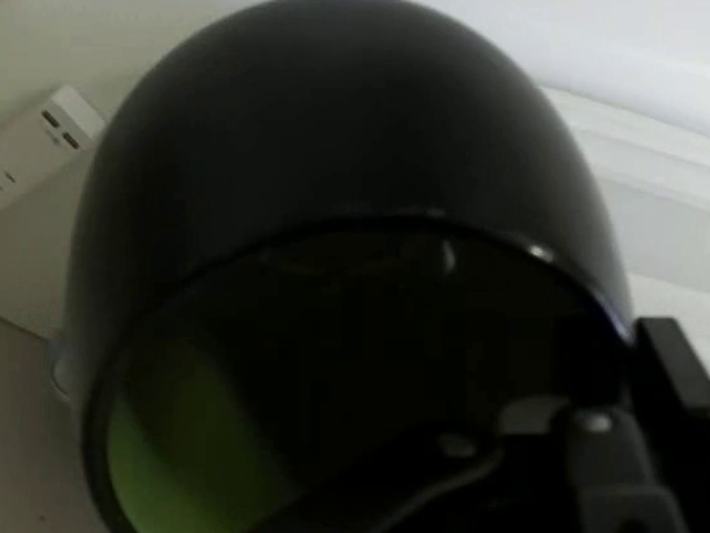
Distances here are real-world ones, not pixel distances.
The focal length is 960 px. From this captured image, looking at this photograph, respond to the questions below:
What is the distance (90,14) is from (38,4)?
1.37 inches

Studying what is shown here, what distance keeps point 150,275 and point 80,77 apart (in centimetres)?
59.1

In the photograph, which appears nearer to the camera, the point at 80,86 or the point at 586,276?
the point at 586,276

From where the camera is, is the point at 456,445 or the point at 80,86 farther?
the point at 80,86

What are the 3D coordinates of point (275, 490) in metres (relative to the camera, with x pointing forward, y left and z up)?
(0.201, 0.016, -0.047)

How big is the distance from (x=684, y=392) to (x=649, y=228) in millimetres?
431

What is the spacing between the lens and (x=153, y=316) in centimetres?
13.5

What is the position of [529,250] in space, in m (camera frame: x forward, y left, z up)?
(0.139, -0.026, 0.002)

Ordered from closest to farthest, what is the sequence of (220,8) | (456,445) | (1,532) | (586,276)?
(456,445), (586,276), (220,8), (1,532)

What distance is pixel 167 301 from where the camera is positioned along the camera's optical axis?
13.4 cm

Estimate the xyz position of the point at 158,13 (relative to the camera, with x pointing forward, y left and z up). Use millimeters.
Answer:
(660, 131, 170)

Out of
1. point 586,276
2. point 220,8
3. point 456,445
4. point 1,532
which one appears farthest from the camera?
point 1,532

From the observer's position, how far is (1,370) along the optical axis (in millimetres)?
817

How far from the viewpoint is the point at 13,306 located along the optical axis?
80.6 cm

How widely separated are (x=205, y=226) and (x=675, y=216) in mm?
484

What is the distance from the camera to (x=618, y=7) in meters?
0.62

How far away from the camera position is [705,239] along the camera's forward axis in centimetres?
55.9

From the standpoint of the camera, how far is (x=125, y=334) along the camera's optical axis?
13.7 cm

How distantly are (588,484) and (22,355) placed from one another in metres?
0.79

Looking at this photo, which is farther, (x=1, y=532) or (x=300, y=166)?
(x=1, y=532)

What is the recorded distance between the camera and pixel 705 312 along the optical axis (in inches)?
17.91

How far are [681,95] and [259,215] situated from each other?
1.889ft

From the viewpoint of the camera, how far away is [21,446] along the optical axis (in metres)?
0.77
